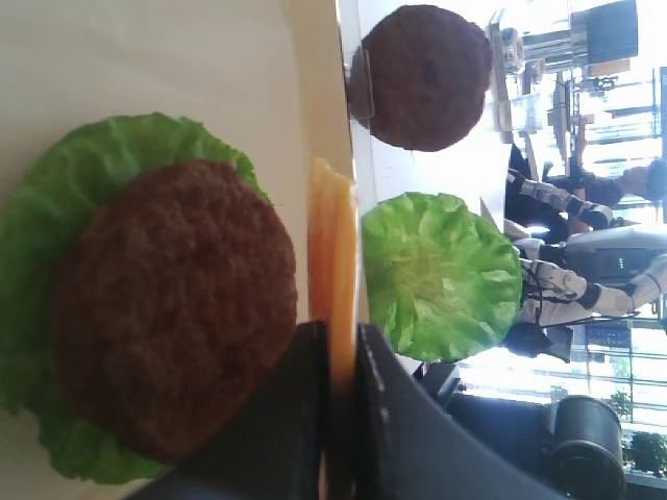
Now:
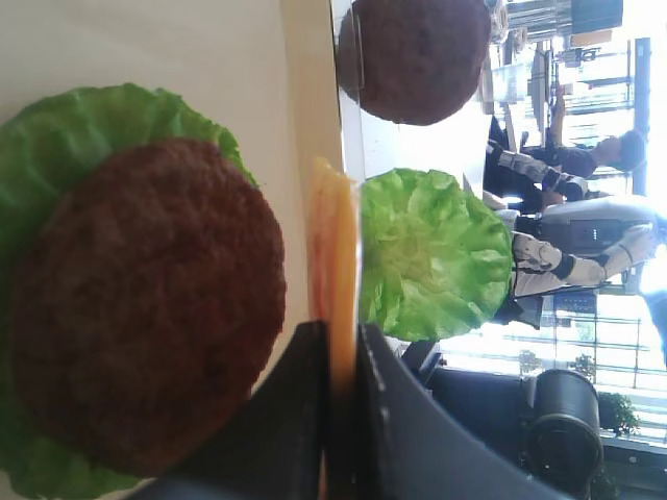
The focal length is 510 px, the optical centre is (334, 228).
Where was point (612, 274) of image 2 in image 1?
[640, 304]
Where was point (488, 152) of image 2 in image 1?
[509, 181]
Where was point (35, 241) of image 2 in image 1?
[76, 245]
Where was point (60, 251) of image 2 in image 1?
[97, 253]
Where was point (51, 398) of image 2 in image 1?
[86, 382]
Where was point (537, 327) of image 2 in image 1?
[567, 361]
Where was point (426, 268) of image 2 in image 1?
[438, 288]
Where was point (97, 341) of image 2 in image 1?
[127, 333]
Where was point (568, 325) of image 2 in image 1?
[601, 360]
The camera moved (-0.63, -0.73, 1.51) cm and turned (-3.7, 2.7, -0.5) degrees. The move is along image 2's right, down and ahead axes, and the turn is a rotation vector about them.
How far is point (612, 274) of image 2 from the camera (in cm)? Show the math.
Same point in image 1: (640, 304)
Lens distortion: small
Without the rotation = (640, 304) rotated by (3.7, -2.7, 0.5) degrees = (606, 272)
Shift in x = 606 − 612 = -6 px, too small to triangulate
Estimated depth ≈ 123.1 cm
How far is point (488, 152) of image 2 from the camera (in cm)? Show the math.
Same point in image 1: (509, 181)
Lens distortion: small
Without the rotation = (509, 181) rotated by (3.7, -2.7, 0.5) degrees = (484, 150)
Shift in x = 484 − 488 = -4 px, too small to triangulate
Estimated depth ≈ 165.4 cm
